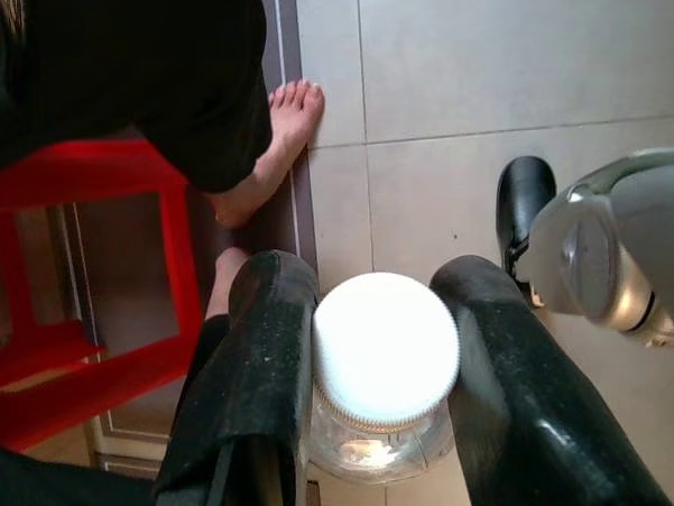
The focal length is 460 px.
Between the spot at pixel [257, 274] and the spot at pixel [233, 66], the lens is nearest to the spot at pixel [257, 274].
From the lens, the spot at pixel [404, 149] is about 64 centimeters away.
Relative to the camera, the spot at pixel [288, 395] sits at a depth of 6 centimeters.
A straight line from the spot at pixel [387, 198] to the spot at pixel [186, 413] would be 61 centimeters long.
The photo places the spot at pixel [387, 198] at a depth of 65 centimeters.
